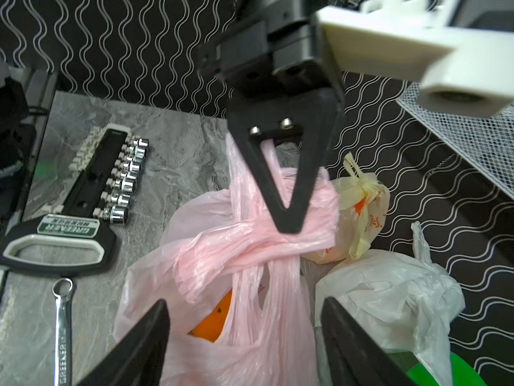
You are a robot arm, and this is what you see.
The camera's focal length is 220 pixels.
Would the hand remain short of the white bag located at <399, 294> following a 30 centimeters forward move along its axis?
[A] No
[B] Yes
A

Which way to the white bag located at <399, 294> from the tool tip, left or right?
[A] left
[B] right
B

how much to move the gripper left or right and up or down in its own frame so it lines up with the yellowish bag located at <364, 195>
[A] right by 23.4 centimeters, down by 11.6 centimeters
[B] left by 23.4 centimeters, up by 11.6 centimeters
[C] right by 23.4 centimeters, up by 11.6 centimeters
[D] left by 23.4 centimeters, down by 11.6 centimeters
A

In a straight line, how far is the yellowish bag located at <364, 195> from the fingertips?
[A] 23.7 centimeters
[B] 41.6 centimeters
B

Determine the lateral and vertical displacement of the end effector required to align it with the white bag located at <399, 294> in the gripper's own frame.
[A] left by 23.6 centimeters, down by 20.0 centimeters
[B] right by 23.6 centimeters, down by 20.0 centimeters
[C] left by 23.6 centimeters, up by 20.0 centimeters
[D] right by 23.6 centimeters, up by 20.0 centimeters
B

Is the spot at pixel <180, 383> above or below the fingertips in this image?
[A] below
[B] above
A

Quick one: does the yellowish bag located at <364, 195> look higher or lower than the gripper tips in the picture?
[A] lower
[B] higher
B

